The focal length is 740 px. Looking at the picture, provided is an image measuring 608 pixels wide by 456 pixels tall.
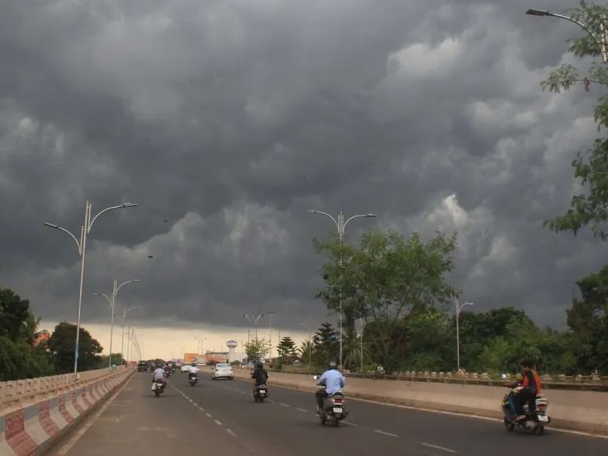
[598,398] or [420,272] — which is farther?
[420,272]

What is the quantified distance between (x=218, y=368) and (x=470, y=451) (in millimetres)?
66827

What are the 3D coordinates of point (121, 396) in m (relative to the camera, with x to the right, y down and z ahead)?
(-10.28, 9.50, 41.79)

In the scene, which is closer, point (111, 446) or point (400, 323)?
point (111, 446)

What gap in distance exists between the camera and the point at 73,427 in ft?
64.4

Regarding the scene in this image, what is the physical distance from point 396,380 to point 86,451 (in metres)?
20.8

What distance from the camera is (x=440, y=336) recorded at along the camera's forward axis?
52743 mm

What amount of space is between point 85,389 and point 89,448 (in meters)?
12.4

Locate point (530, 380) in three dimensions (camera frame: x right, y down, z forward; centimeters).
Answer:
(518, 350, 1701)

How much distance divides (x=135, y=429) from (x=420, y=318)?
26334mm

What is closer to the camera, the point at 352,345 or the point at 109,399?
the point at 109,399

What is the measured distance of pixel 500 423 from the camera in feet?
69.7

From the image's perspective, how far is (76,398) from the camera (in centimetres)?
2315

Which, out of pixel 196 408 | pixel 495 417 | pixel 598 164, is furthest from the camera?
pixel 196 408

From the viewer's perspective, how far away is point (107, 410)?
2870 cm

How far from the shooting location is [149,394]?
43.6 meters

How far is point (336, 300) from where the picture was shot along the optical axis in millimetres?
43567

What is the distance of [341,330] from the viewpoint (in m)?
44.1

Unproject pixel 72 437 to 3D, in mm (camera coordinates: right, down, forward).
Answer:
(-5535, 5006, 17751)

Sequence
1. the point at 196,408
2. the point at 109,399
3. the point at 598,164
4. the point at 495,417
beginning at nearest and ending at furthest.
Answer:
the point at 598,164, the point at 495,417, the point at 196,408, the point at 109,399

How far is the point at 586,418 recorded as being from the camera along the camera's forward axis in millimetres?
18189

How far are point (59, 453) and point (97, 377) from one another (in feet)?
139

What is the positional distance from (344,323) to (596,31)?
30863 millimetres
